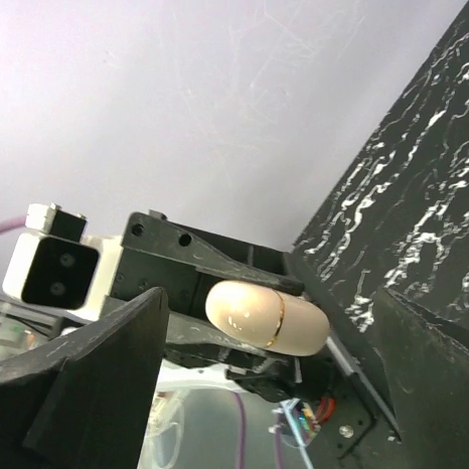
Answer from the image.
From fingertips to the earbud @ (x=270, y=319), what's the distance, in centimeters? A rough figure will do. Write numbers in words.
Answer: One centimetre
